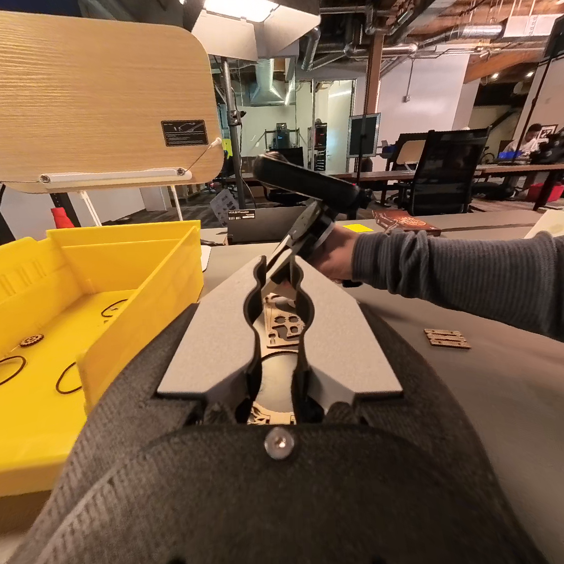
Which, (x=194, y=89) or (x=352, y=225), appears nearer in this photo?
(x=194, y=89)

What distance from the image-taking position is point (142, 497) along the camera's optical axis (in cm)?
4.3

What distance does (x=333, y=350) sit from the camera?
0.08 m

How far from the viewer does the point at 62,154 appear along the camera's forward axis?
0.36 meters

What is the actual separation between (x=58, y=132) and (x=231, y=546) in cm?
53.5

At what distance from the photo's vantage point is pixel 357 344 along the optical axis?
7.8cm

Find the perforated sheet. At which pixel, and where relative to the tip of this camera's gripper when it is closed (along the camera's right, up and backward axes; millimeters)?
(282, 331), offset (0, -72, -124)

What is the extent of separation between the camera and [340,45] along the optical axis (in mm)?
4287

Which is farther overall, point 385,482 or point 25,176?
point 25,176

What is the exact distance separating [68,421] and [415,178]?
7.904 ft

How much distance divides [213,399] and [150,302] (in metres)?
0.14

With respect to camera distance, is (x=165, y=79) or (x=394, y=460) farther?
(x=165, y=79)

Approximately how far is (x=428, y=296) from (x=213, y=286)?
0.966ft

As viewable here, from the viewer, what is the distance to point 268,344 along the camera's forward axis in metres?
0.25

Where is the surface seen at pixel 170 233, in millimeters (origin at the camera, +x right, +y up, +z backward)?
(-166, 72, -350)

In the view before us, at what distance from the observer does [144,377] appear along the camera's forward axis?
2.63 inches

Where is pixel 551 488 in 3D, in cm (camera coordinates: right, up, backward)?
(15.8, -12.1, -13.9)

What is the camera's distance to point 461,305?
0.756 ft
